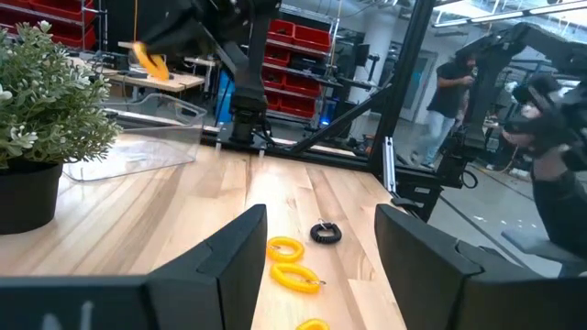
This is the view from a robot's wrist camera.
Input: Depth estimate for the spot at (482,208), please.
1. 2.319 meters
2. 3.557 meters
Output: 2.
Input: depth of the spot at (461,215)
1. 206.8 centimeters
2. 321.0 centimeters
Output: 2.
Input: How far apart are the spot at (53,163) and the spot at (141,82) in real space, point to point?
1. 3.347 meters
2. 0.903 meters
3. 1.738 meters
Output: 3.
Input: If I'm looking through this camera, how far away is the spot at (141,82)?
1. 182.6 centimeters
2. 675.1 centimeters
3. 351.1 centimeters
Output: 1.
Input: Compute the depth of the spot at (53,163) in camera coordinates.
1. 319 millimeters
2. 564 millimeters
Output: 1.
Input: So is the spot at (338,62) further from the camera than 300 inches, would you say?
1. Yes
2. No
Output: 2.
